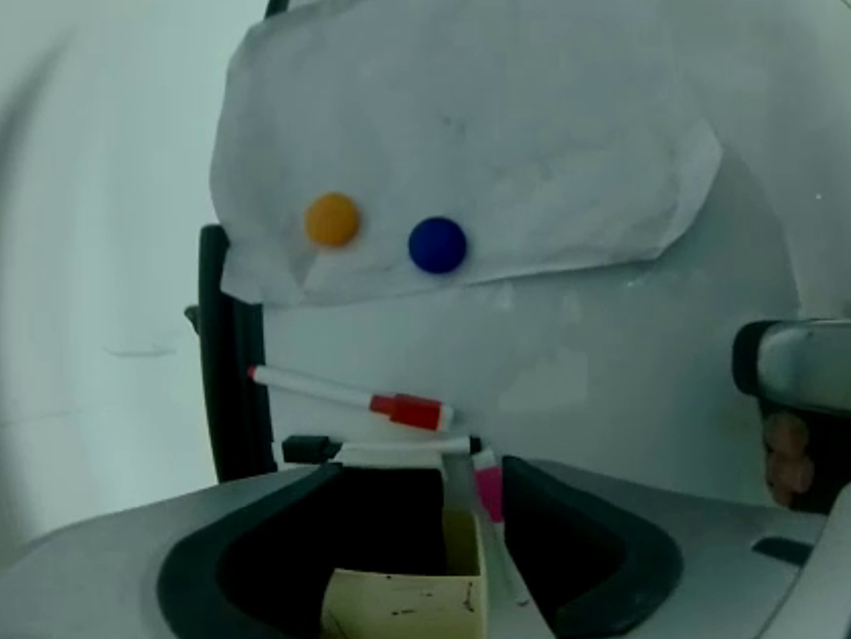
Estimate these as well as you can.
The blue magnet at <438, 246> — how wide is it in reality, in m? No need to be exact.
I'd put it at 0.03 m.
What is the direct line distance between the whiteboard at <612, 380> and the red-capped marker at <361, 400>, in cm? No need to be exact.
14 cm or so.
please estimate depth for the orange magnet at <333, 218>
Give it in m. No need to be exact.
0.16 m or so.
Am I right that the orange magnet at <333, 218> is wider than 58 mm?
no
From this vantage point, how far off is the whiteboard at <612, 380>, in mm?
150 mm or so.
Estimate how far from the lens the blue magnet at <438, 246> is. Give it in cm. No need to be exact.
I'd estimate 15 cm.
